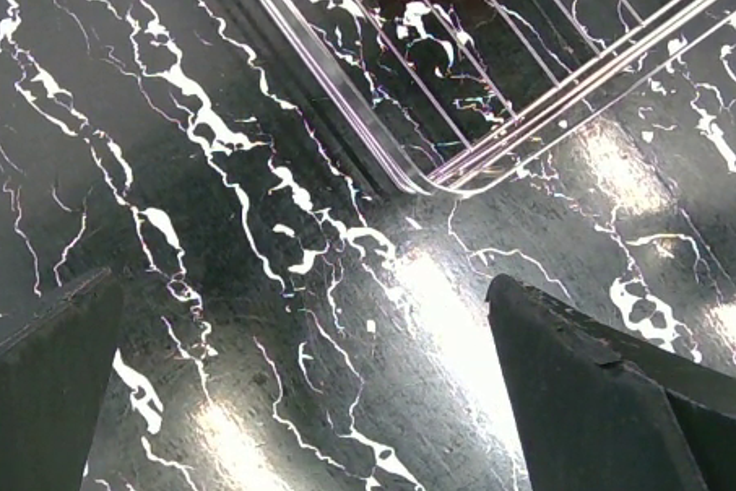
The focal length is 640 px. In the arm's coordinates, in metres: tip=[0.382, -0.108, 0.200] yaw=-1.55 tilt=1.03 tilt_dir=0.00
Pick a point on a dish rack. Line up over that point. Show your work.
Dish rack: pixel (463, 46)
Where the gripper would land: (297, 303)
Offset right in the image ≈ 0.091 m
Offset up in the image ≈ 0.144 m
Image right, in the arm's axes = (cos(yaw), sin(yaw)) = (cos(-1.55), sin(-1.55)) = (0.021, -1.000)
Image up, in the arm's axes = (-sin(yaw), cos(yaw)) = (1.000, 0.021)
Move = offset right × image right + offset up × image up = 0.091 × (0.021, -1.000) + 0.144 × (1.000, 0.021) = (0.146, -0.088) m
Goal = tip + move = (0.382, -0.108) + (0.146, -0.088) = (0.528, -0.196) m
Length of the move = √(0.146² + (-0.088)²) = 0.170 m
Lined up to begin with (within 0.02 m)? 0.170 ≥ 0.02, so no
